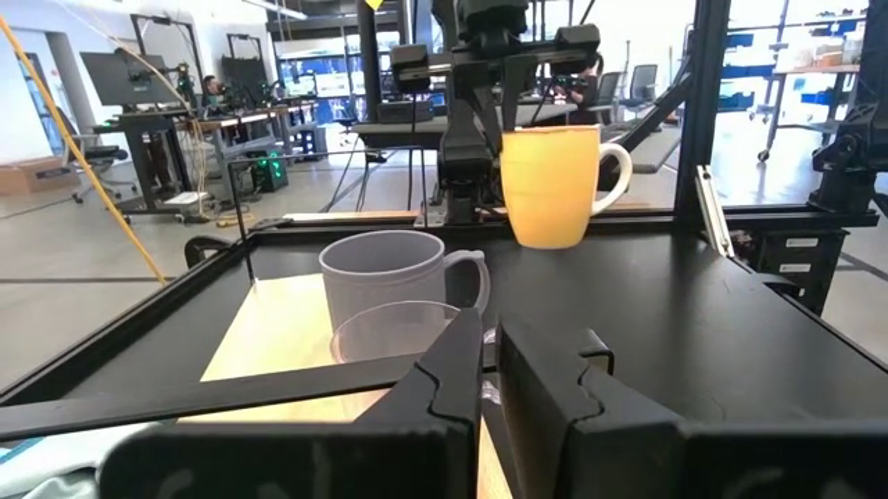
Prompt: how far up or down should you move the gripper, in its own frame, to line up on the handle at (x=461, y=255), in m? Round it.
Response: 0.06 m down

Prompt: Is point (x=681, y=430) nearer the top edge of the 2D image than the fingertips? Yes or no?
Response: no

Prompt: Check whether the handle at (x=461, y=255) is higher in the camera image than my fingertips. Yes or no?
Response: yes

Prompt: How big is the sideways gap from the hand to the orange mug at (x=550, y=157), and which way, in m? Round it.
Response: 0.07 m right

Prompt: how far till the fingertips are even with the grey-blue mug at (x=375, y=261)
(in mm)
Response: 223 mm

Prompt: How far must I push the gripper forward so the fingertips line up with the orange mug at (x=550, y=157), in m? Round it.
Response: 0.27 m

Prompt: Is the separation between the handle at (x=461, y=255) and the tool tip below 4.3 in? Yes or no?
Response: no

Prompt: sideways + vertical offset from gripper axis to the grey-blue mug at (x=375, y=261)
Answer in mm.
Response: 66 mm left / 66 mm down

